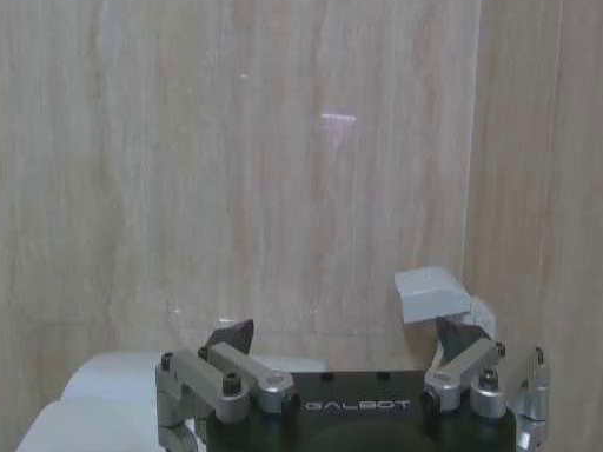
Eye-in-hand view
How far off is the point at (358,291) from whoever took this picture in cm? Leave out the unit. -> 76.3
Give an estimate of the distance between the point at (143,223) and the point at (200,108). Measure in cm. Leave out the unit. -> 20.1
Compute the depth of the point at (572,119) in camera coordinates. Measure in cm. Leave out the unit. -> 44.3
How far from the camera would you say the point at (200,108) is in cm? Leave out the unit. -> 73.3
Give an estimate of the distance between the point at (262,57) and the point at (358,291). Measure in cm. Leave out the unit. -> 38.9
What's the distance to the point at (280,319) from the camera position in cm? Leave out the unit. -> 77.6
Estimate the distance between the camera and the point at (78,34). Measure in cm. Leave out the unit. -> 73.2
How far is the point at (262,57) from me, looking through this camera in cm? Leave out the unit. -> 71.9
